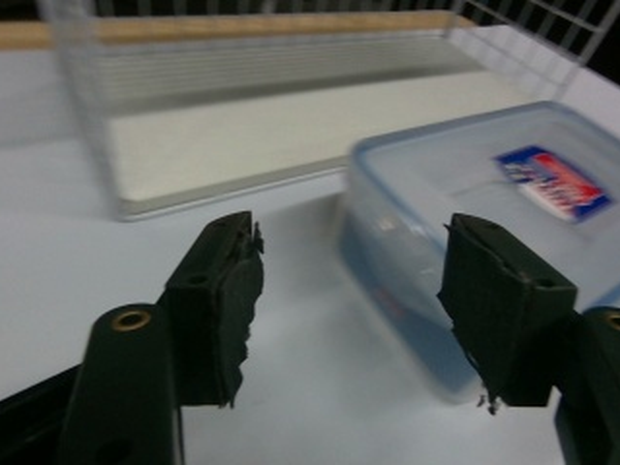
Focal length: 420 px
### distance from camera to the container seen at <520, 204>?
approx. 7.8 inches

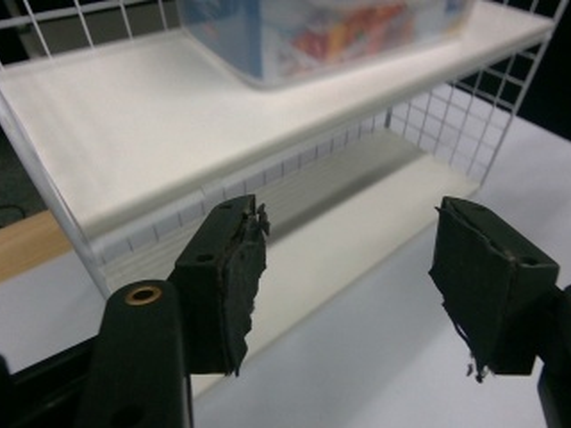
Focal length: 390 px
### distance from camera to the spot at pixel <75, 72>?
approx. 9.2 inches

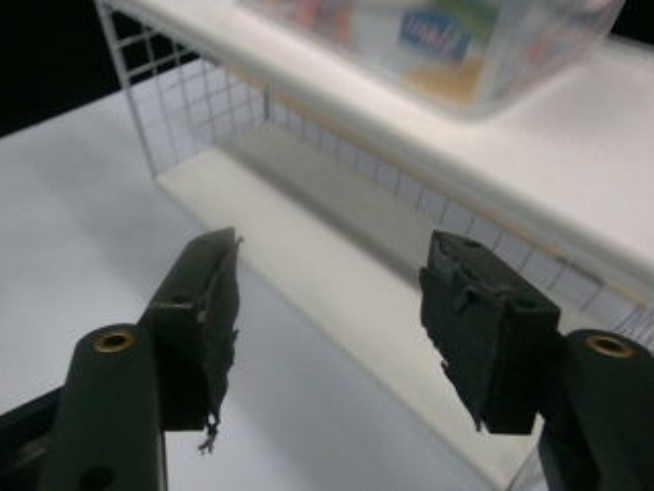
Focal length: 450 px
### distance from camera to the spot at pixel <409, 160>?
approx. 7.4 inches

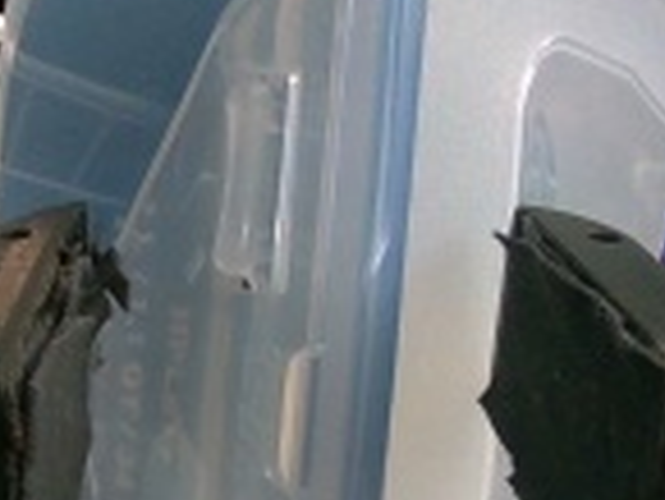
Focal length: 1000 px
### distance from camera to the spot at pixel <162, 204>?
approx. 4.2 inches

